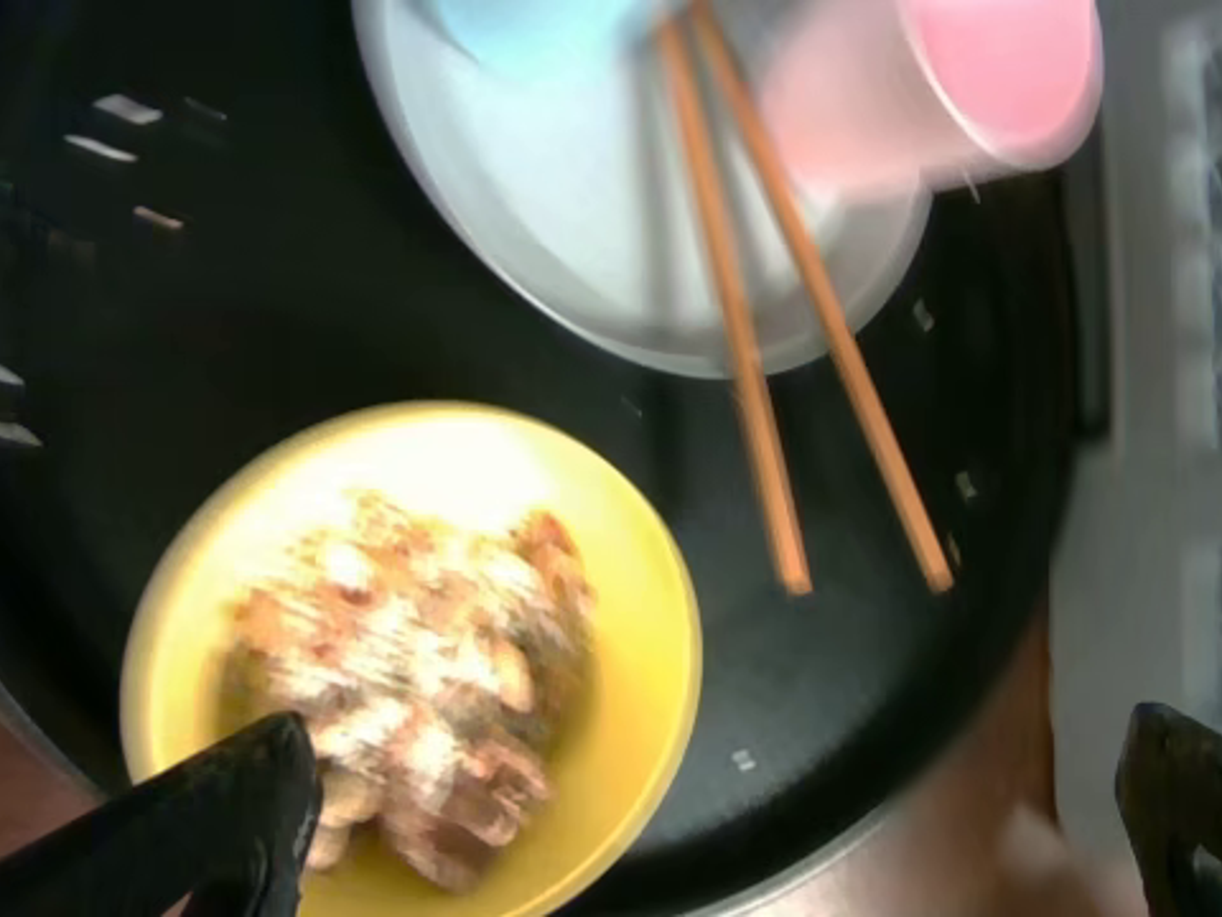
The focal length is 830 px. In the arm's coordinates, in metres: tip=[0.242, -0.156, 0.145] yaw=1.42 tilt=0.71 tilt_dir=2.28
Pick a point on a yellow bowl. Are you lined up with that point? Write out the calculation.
Yellow bowl: at (189, 612)
Where the gripper would land if lowered vertically: (462, 614)
Error right in the picture ~ -0.060 m
Error up in the picture ~ 0.006 m
Picture right, in the arm's axes = (cos(yaw), sin(yaw)) = (cos(1.42), sin(1.42)) = (0.150, 0.989)
Picture up, in the arm's axes = (-sin(yaw), cos(yaw)) = (-0.989, 0.150)
Move = error right * picture right + error up * picture up = -0.060 * (0.150, 0.989) + 0.006 * (-0.989, 0.150) = (-0.015, -0.058) m
Goal = tip + move = (0.242, -0.156) + (-0.015, -0.058) = (0.227, -0.214) m
Length of the move = sqrt((-0.015)**2 + (-0.058)**2) = 0.060 m
Lined up (within 0.02 m)? 0.060 >= 0.02, so no
